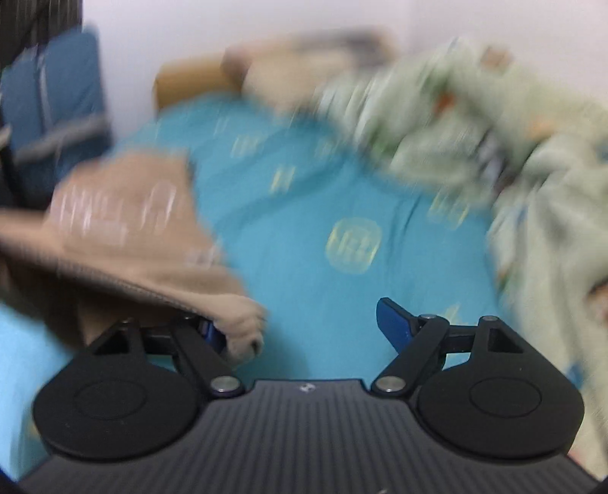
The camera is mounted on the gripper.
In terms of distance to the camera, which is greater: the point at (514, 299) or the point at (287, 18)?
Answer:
The point at (287, 18).
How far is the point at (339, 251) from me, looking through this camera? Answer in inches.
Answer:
14 inches.
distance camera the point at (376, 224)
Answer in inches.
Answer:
16 inches.
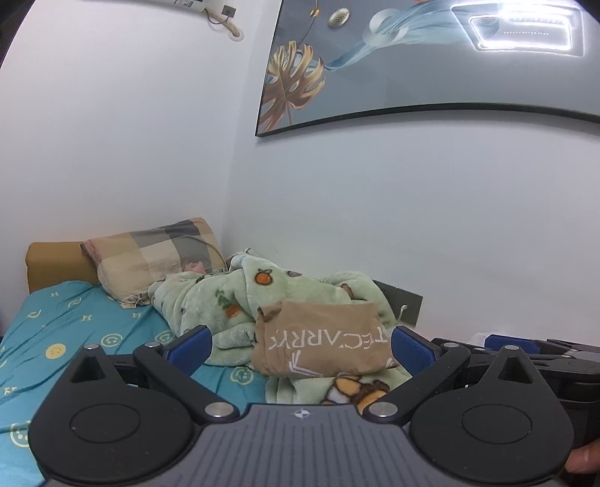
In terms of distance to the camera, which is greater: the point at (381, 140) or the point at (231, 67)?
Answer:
The point at (231, 67).
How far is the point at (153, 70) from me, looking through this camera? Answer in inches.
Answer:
42 inches.
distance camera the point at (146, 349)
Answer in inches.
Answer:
3 inches.
